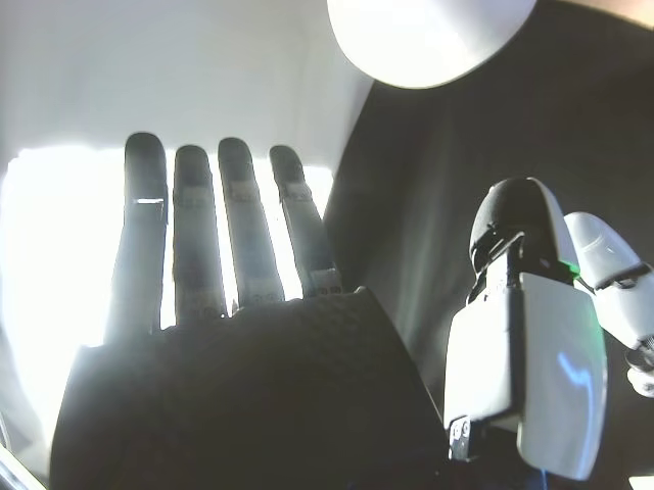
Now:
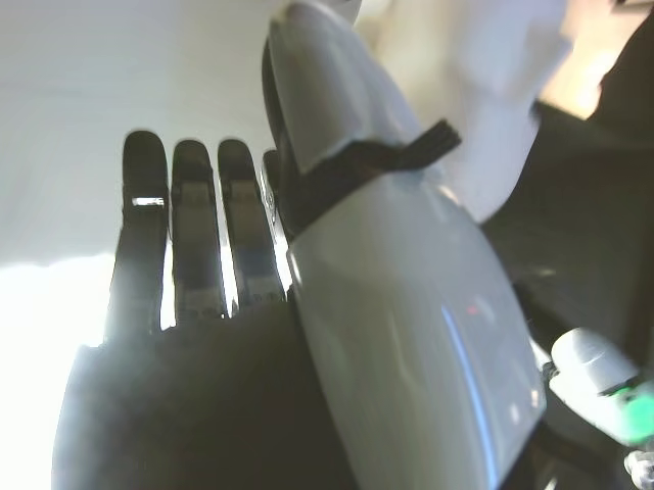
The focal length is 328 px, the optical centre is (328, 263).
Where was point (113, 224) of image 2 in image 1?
[165, 122]
